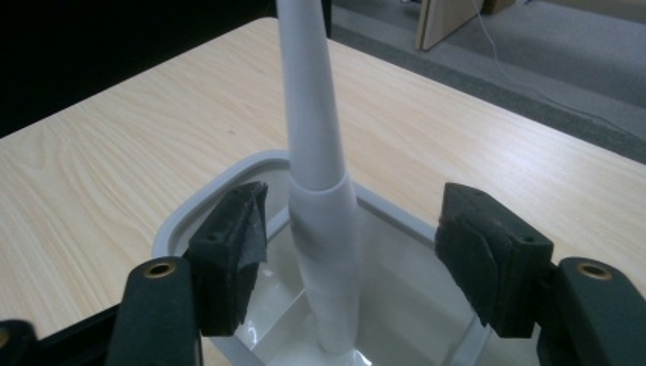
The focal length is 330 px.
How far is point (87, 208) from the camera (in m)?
0.282
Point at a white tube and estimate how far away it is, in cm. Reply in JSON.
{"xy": [323, 209], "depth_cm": 9.4}
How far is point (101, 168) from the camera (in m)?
0.312
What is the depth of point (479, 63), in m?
1.708
